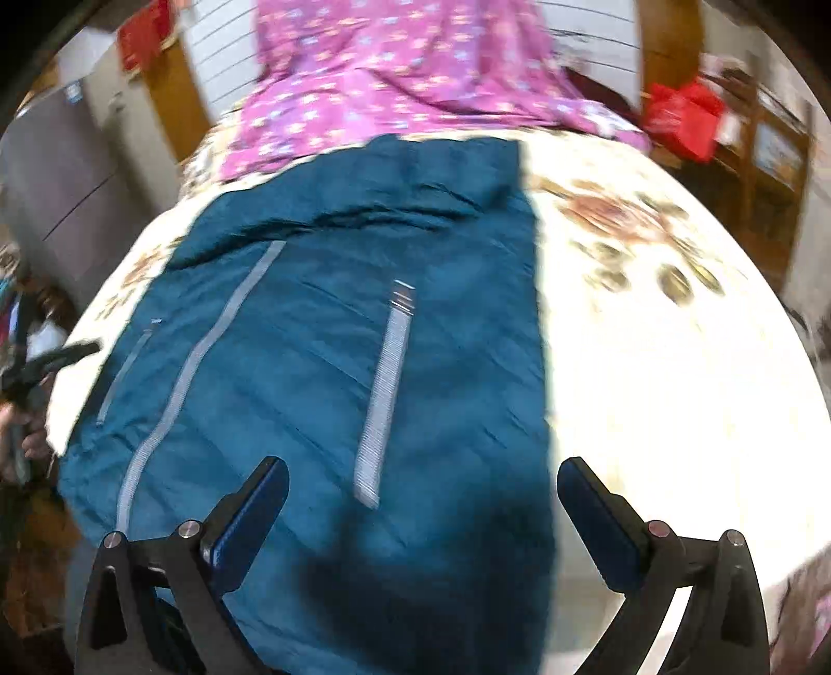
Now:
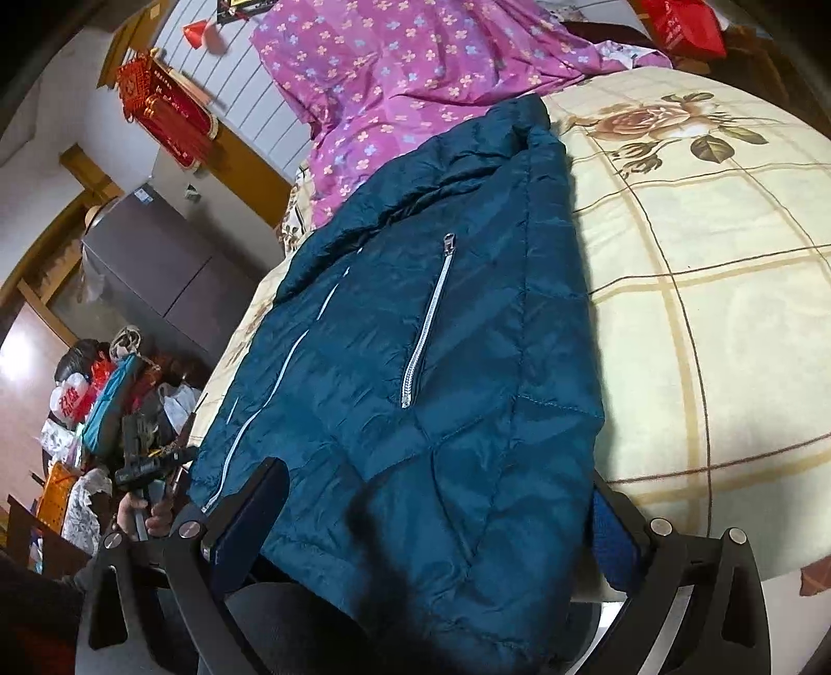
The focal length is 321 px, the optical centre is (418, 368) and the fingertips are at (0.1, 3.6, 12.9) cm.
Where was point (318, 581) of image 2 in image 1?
[285, 657]
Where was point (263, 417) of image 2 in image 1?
[165, 453]
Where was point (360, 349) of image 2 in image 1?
[293, 405]
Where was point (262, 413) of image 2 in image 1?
[161, 445]
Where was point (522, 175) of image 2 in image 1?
[498, 248]
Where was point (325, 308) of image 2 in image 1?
[237, 315]
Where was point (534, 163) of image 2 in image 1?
[513, 237]
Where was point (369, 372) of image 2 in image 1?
[309, 443]
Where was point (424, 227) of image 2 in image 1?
[371, 257]
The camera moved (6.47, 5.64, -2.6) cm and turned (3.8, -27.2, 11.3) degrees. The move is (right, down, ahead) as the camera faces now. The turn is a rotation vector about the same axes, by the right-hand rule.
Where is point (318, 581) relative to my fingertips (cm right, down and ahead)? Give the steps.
In image 1: (285, 657)
Lens distortion: significant, but it mostly cancels in the depth
Corrected for the turn = (285, 657) rotated by (-3.8, 27.2, -11.3) degrees = (502, 692)
Parallax in x = 502 − 318 = 184 px
Pixels from centre = 502 − 418 = 84 px
Depth = (focal length × move right − pixels from centre × move ahead) ÷ parallax = (321 × 6.47 − 84 × (-2.6)) ÷ 184 = (2076.87 − (-218.4)) ÷ 184 = 2295.27 ÷ 184 = 12.5 cm
Right of the camera ≈ -4.9 cm
Down from the camera ≈ 10.3 cm
From the fingertips = (right, down, depth) − fingertips = (-4.9, 10.3, 12.5) − (0.1, 3.6, 12.9) = (-5.0, 6.7, -0.4) cm
Between the fingers? no
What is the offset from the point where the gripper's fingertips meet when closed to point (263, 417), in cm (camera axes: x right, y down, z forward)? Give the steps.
In image 1: (165, 453)
Lens distortion: too large to triangulate
Depth ≈ 25.0 cm
Right of the camera ≈ -13.3 cm
Down from the camera ≈ 4.2 cm
From the fingertips = (right, down, depth) − fingertips = (-13.3, 4.2, 25.0) − (0.1, 3.6, 12.9) = (-13.4, 0.6, 12.1) cm
Between the fingers? no
